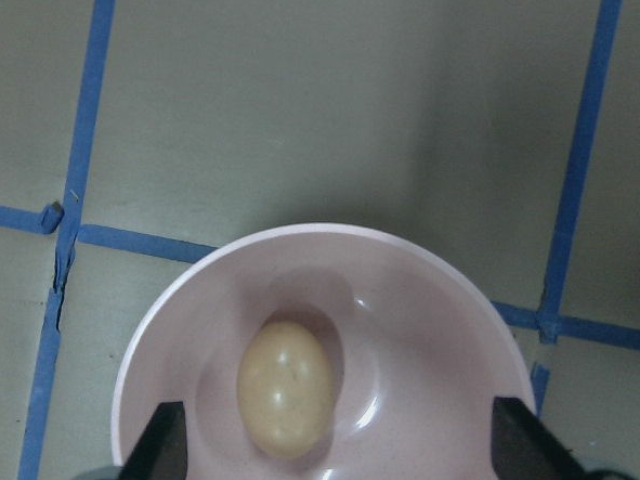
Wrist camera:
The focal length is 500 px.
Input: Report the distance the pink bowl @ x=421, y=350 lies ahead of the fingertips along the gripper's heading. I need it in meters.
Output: 0.062 m
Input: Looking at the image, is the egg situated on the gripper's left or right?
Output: Left
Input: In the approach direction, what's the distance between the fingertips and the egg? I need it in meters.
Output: 0.046 m
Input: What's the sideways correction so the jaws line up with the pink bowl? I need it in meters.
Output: Right by 0.043 m
